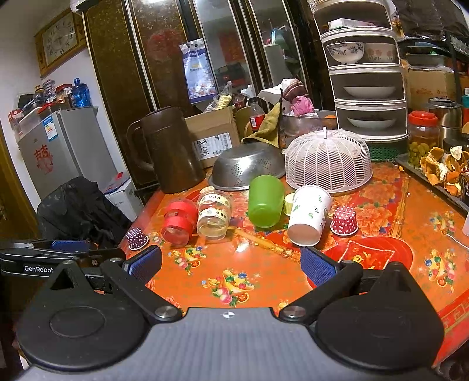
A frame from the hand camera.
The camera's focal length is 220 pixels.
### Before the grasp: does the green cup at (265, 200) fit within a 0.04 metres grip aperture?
no

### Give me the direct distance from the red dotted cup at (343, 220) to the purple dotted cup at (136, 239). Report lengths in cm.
roughly 39.0 centimetres

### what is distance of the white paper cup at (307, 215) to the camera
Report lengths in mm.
Maybe 295 millimetres.

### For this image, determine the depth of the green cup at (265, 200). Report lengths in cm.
That's 36.2 centimetres.

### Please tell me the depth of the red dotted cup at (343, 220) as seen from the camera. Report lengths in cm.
29.9 centimetres from the camera.

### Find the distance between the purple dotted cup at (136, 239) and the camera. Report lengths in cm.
It's roughly 41.8 centimetres from the lens.

